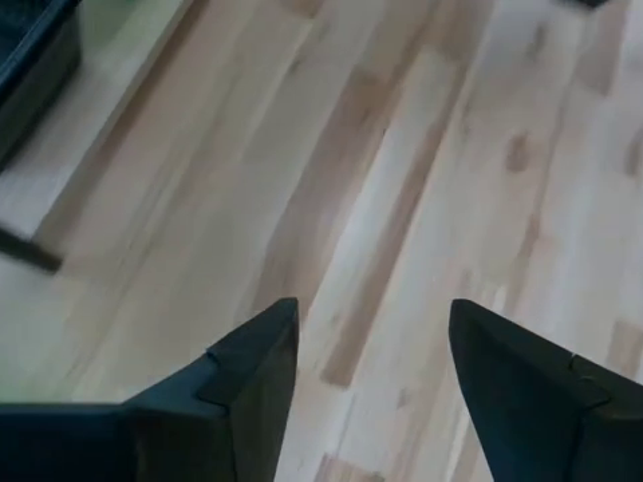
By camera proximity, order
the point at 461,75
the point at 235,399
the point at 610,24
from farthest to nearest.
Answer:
the point at 610,24
the point at 461,75
the point at 235,399

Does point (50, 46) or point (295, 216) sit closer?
point (50, 46)

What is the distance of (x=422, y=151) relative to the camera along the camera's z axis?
335 mm

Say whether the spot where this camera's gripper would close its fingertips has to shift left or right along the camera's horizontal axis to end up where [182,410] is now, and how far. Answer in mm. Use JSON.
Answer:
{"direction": "left", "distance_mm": 34}

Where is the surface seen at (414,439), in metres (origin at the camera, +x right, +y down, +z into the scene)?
(0.062, 0.133, 0.284)

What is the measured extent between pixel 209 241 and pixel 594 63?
38.0 centimetres

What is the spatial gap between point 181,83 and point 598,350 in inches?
14.53

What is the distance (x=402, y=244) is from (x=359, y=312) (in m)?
0.060

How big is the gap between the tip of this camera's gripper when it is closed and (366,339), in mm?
192

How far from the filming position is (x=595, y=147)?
36.6 centimetres

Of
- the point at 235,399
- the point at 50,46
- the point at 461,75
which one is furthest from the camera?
the point at 461,75

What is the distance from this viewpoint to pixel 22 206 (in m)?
0.235

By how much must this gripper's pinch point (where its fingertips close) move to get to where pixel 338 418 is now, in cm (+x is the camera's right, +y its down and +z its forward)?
(-0.5, 9.5, 17.1)

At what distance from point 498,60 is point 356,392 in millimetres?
301

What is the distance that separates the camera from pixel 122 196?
11.34 inches

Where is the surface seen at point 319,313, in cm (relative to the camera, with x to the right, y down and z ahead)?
(-0.1, 4.9, 29.2)

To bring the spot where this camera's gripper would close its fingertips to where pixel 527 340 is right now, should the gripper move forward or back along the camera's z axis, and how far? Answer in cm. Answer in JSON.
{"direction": "back", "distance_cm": 3.0}

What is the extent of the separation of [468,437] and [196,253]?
22.2 centimetres

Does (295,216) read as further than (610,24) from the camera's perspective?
No

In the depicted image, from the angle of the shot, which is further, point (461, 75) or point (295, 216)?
point (461, 75)

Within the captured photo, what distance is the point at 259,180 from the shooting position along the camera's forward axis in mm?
307

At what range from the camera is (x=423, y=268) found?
31.3 centimetres

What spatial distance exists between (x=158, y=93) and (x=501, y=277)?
0.283 meters

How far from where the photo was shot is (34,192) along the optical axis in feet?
0.782

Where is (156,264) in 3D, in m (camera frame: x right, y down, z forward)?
(-0.105, 0.015, 0.282)

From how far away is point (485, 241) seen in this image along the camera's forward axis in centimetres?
32.6

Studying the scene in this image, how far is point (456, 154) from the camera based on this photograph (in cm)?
34.0
